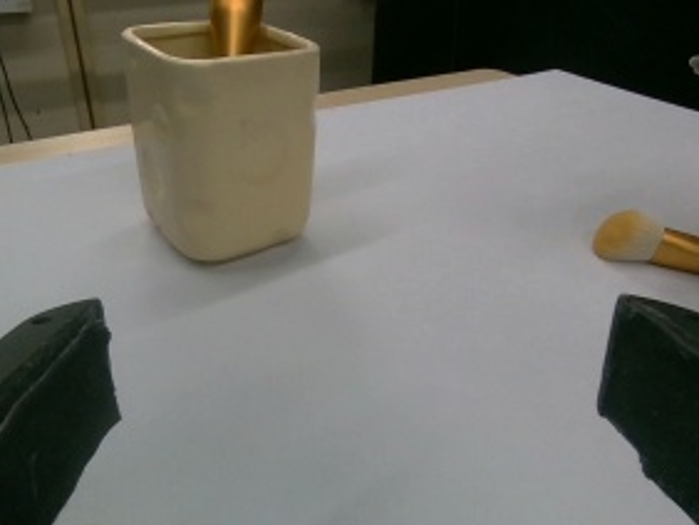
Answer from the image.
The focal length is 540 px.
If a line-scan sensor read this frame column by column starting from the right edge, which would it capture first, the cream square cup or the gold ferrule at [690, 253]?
the gold ferrule

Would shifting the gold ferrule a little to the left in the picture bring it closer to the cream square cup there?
yes

